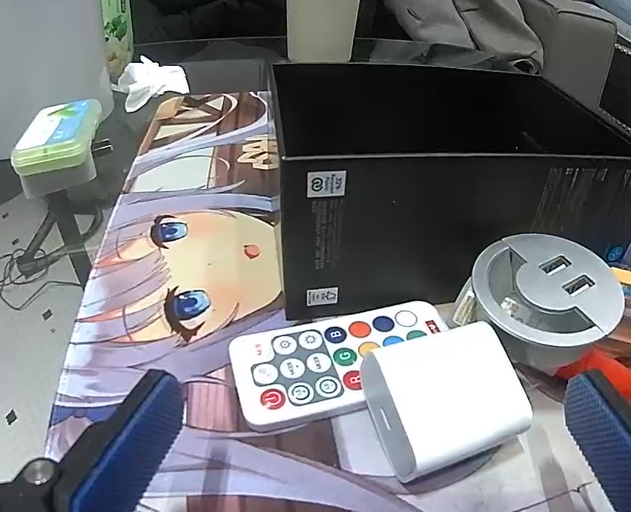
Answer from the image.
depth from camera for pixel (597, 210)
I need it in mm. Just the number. 177
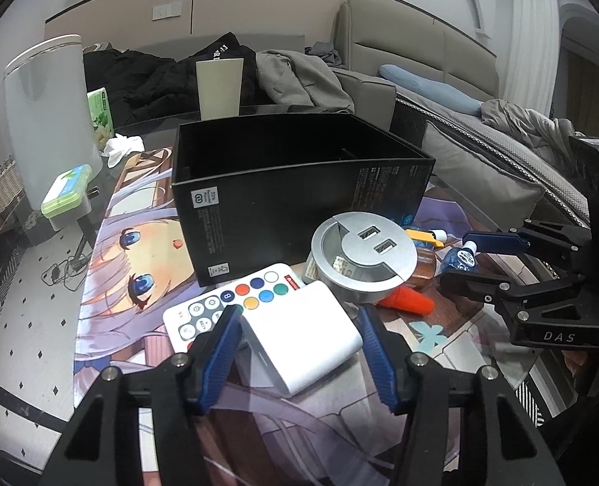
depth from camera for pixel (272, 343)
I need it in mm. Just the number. 95
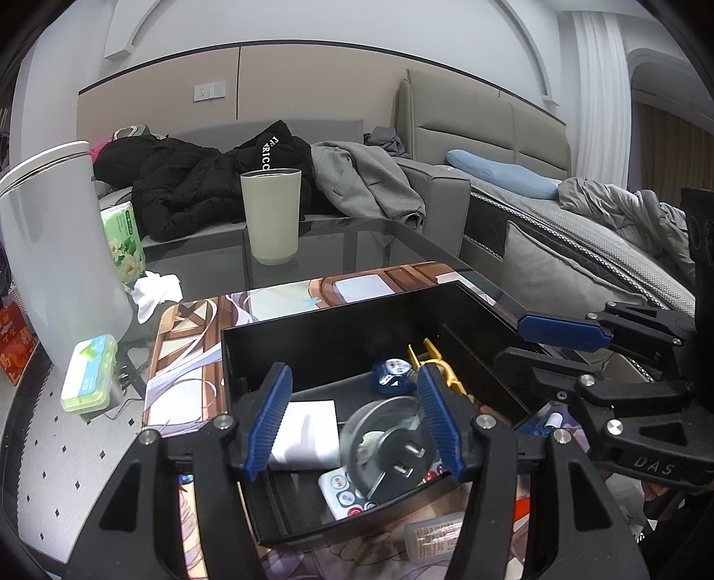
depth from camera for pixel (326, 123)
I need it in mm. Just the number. 1174
